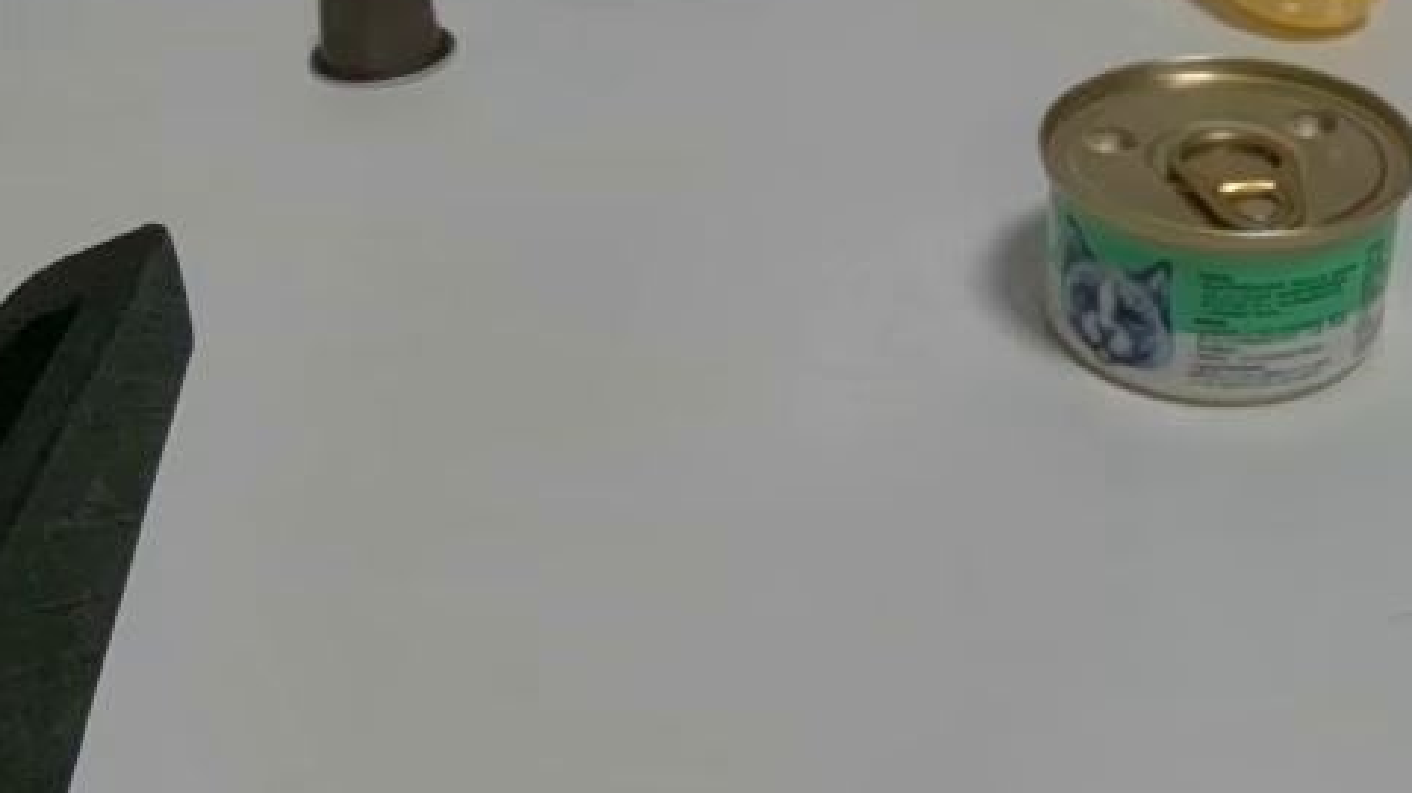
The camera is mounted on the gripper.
Q: I want to know how far the green tin at (1227, 231) is from the camera. (Unit: millimeters) Reply in plain English.
A: The depth at the green tin at (1227, 231) is 341 millimetres.
Q: Tell me the width of the green tin at (1227, 231) in the real world. (Unit: millimeters) Reply in plain English.
A: The green tin at (1227, 231) is roughly 61 millimetres across.
